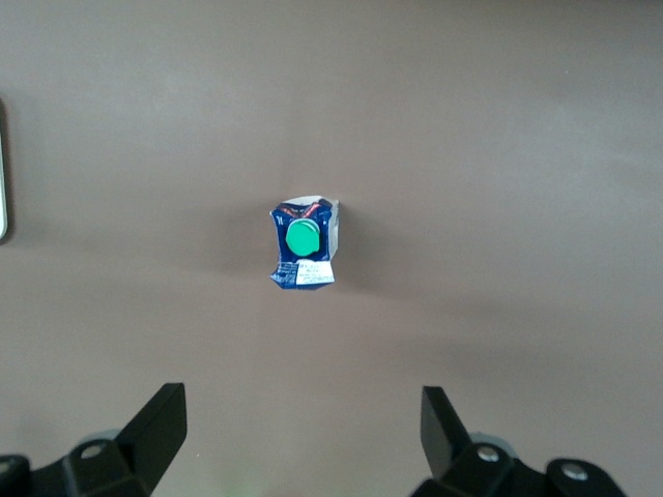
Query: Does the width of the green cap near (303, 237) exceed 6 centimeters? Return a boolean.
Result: false
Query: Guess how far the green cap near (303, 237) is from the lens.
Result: 37.2 centimeters
